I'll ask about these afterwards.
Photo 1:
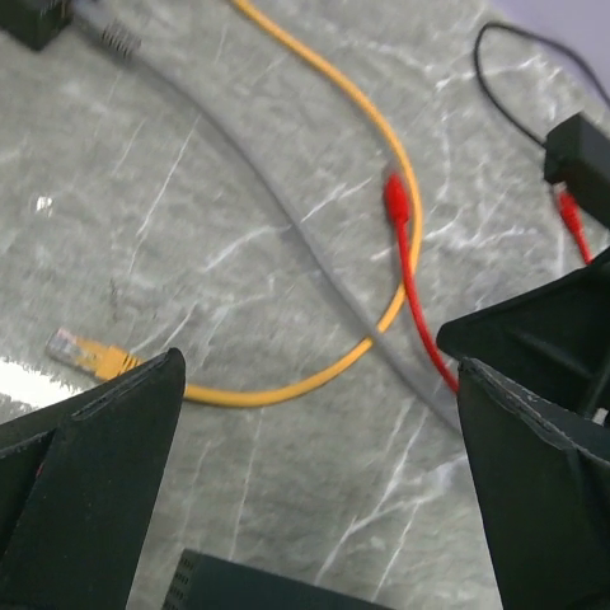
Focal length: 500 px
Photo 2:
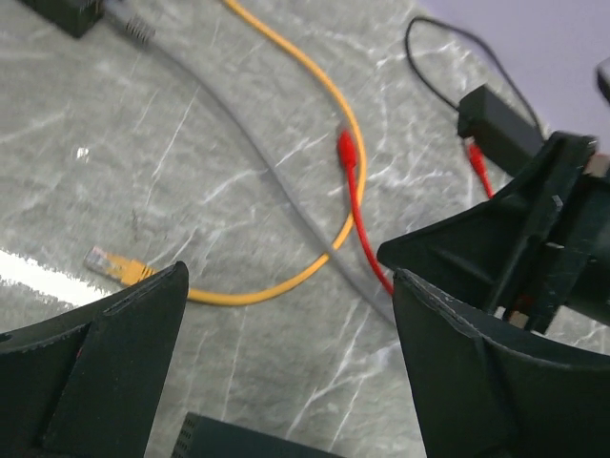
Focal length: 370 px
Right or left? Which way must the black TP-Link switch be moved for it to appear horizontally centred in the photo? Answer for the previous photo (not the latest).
Right.

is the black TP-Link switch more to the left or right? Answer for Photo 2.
Left.

